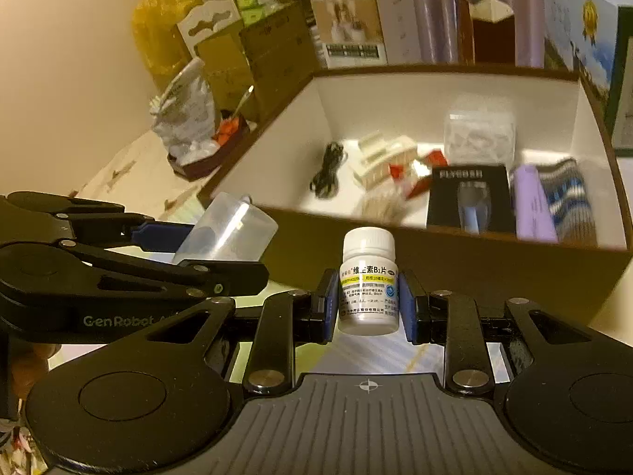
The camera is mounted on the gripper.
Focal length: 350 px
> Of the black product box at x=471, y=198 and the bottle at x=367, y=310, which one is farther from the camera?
The black product box.
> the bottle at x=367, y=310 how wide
2.2cm.
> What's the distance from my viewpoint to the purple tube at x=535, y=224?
28.9cm.
